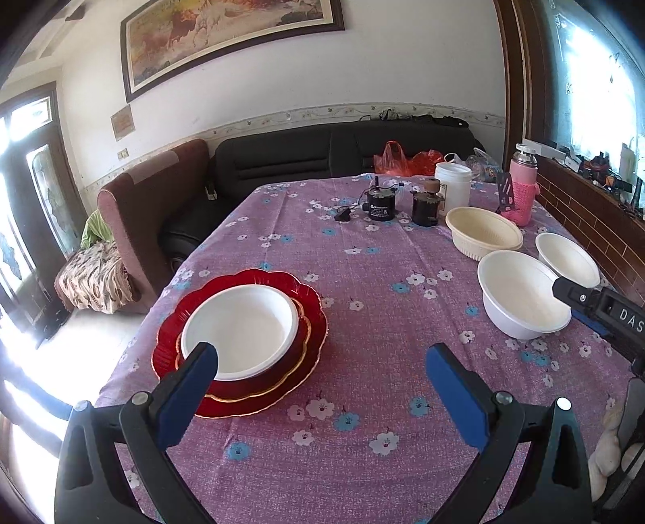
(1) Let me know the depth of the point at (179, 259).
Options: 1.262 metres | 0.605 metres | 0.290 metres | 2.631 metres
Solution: 1.262 metres
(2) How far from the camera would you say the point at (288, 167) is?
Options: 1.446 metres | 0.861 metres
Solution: 1.446 metres
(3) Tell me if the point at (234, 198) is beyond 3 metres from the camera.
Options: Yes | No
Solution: No
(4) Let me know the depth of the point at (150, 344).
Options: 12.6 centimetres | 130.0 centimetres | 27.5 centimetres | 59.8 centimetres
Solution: 27.5 centimetres
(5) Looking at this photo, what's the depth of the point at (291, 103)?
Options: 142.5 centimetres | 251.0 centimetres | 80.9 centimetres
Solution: 142.5 centimetres
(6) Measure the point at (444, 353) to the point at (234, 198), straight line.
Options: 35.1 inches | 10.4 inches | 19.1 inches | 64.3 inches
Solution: 64.3 inches
